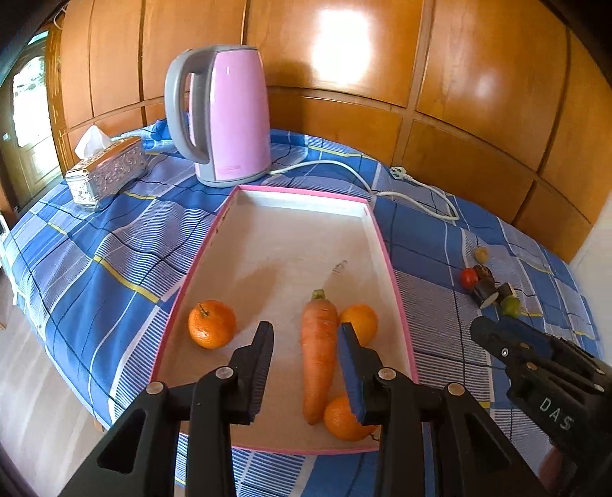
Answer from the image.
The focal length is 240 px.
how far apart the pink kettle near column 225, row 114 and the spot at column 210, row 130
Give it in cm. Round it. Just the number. 3
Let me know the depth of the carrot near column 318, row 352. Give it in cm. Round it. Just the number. 16
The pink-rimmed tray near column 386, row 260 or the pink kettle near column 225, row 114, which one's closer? pink-rimmed tray
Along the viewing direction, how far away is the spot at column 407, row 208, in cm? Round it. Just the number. 34
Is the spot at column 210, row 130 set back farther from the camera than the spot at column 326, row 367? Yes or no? Yes
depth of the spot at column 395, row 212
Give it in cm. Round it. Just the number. 34
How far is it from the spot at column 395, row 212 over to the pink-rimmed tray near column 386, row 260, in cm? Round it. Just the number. 14
